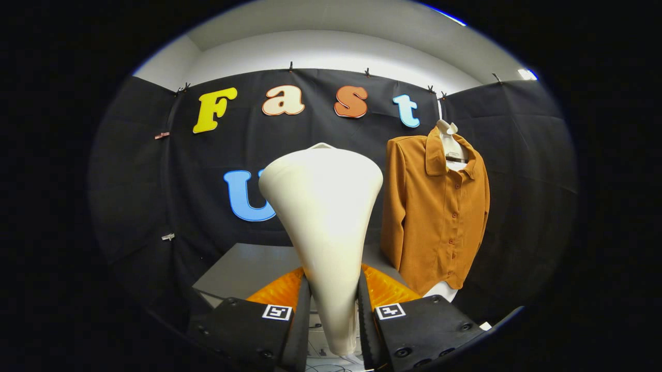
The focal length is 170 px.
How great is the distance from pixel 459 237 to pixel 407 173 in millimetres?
321

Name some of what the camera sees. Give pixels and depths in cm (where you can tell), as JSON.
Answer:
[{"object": "white hanger", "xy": [451, 147]}, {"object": "grey tabletop", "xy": [243, 268], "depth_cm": 39.3}, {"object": "rust-orange buttoned shirt", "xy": [437, 217], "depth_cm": 42.5}]

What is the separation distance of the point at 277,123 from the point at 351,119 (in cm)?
42.8

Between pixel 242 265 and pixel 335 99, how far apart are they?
1.040 m

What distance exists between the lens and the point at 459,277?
1.399 feet

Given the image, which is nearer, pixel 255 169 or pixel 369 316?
pixel 369 316

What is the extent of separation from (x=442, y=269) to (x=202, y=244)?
124.1 centimetres

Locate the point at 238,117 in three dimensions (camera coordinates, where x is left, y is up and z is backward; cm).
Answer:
(53.9, 48.6, -75.0)

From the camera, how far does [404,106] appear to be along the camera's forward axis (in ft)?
3.237

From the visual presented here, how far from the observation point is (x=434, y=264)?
429mm

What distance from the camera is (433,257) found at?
0.429m

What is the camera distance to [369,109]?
0.929m

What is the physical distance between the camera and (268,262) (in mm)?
451

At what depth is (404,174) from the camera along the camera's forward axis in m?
0.411

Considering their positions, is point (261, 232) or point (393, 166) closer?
point (393, 166)

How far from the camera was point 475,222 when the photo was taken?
429 millimetres

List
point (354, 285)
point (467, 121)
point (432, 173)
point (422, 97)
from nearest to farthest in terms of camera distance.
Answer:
1. point (354, 285)
2. point (432, 173)
3. point (467, 121)
4. point (422, 97)

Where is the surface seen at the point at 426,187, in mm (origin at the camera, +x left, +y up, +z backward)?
(-253, 18, -417)
